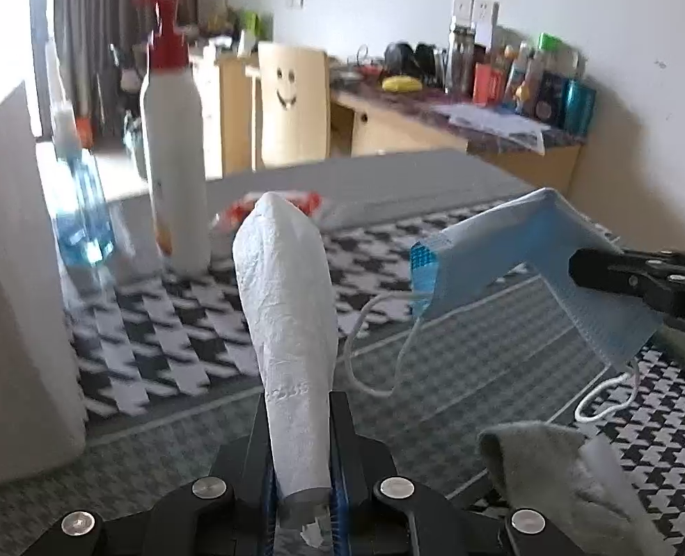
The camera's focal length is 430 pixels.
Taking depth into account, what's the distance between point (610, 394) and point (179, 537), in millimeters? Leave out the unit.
286

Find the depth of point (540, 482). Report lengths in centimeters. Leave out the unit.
16.3

